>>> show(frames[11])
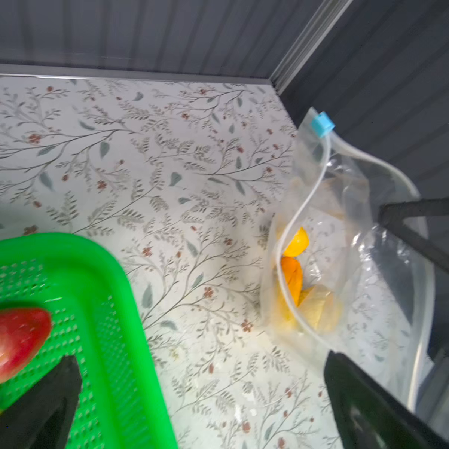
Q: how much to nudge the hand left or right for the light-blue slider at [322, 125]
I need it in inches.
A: 3 to the right
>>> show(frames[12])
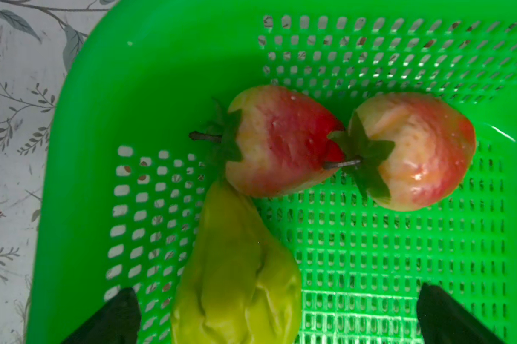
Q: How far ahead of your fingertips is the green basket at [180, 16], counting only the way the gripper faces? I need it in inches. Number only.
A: 2
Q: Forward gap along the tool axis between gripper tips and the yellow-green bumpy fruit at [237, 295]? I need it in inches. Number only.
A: 1
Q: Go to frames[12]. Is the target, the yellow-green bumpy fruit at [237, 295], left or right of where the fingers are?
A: left
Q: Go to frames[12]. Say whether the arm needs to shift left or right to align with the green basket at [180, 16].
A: left
